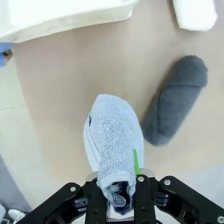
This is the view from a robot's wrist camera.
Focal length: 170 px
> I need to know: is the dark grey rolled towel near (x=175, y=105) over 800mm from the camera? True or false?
false
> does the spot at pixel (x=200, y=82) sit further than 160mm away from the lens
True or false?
true
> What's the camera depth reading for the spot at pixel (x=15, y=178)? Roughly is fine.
1674mm
